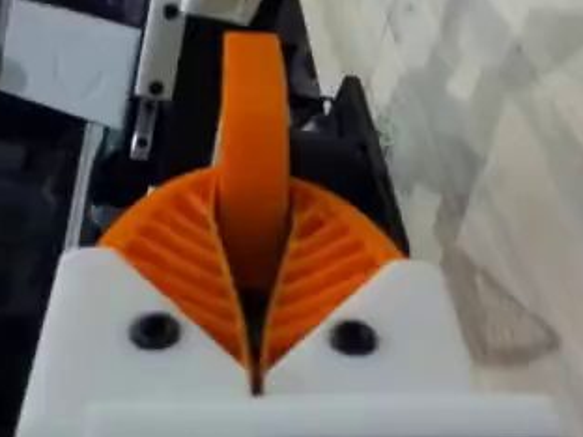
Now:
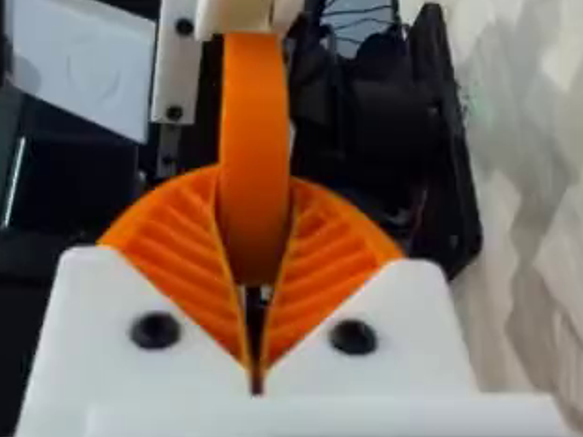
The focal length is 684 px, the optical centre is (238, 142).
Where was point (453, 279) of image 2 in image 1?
hidden
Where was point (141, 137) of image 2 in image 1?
[117, 122]
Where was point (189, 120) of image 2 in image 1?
[168, 96]
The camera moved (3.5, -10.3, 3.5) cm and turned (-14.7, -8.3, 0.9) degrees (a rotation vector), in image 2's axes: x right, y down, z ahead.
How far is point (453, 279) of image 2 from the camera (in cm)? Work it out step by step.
In image 1: hidden, so can't triangulate
Depth ≈ 42.8 cm
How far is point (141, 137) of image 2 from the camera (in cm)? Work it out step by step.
In image 1: (117, 122)
Lens distortion: small
With the camera's turn undone = (117, 122) rotated by (14.7, 8.3, -0.9) degrees = (213, -56)
Disparity in y = -56 - 137 = -193 px
Pixels from centre = -56 - 142 = -198 px
Depth = (focal length * move down - pixels from centre * move ahead) / disparity = (684 * (-10.3) - (-198) * 3.5) / (-193) = (-7045.2 - (-693)) / (-193) = -6352.2 / (-193) = 32.9 cm
